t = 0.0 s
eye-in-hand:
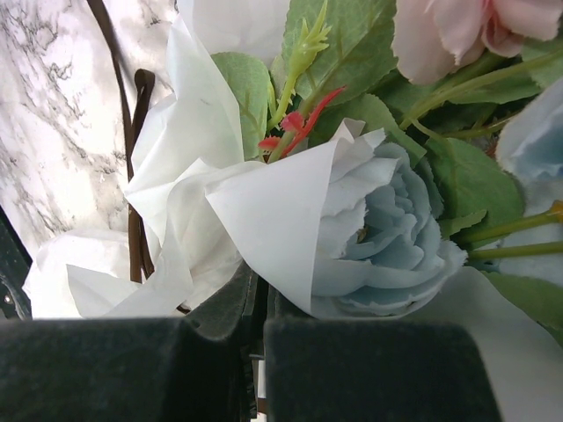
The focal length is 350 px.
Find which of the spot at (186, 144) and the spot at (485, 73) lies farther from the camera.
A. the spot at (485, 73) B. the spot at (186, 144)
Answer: B
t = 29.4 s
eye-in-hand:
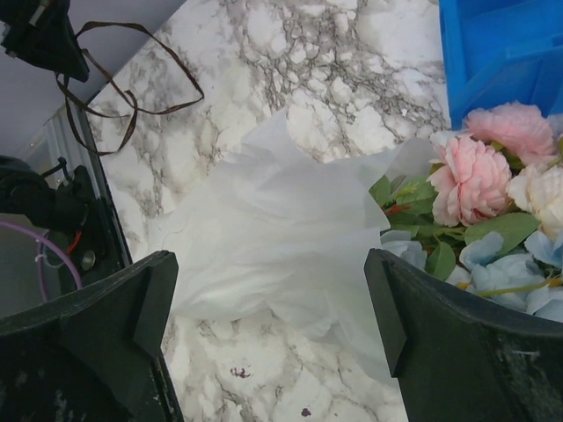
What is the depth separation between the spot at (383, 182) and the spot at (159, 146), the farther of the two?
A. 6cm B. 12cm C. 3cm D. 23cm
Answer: D
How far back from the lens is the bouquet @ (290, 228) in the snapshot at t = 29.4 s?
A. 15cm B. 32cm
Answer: B
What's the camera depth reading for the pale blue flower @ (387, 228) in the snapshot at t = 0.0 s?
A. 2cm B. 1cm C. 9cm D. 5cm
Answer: C
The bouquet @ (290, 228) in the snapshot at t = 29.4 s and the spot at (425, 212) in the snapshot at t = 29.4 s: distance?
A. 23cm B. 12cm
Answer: B
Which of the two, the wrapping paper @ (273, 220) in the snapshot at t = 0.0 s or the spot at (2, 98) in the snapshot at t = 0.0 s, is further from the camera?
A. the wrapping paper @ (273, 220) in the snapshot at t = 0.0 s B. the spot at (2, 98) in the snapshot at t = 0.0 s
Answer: B
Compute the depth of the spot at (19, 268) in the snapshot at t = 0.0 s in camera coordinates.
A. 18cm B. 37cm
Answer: B
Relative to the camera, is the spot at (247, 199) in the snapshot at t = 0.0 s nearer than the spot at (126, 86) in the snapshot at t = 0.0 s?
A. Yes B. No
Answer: A
